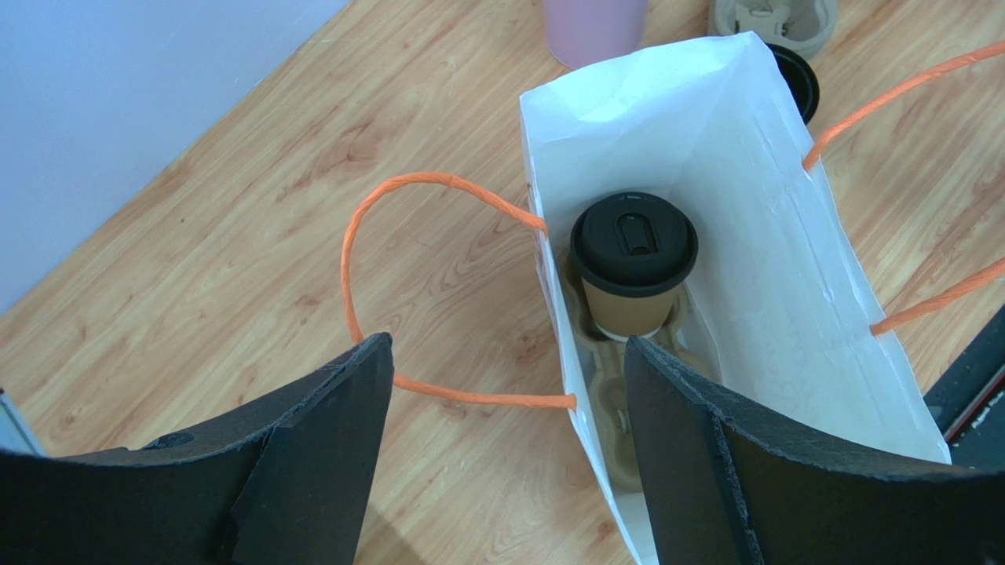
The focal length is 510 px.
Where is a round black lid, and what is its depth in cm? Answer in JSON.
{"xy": [633, 232], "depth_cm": 35.6}
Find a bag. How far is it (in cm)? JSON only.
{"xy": [668, 122], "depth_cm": 28.6}
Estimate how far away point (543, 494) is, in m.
0.444
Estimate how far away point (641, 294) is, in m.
0.342
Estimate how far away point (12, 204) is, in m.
0.477
